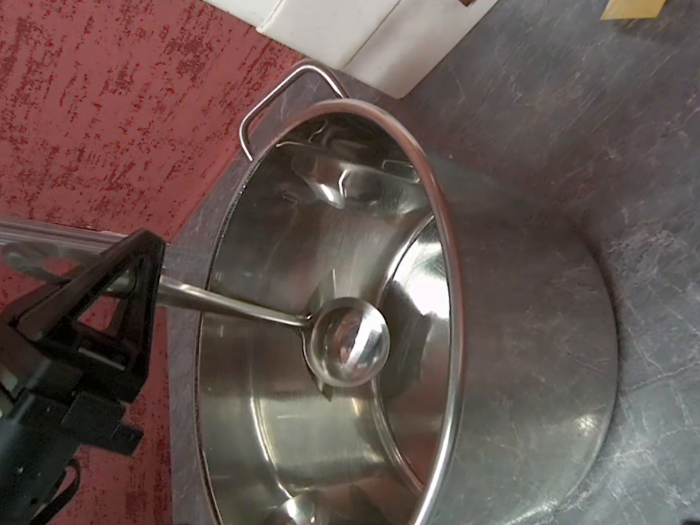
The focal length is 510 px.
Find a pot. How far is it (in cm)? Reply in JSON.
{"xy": [398, 458], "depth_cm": 42.8}
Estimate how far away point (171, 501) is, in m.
0.824
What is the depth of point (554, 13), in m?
0.402
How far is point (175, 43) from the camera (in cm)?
65.0
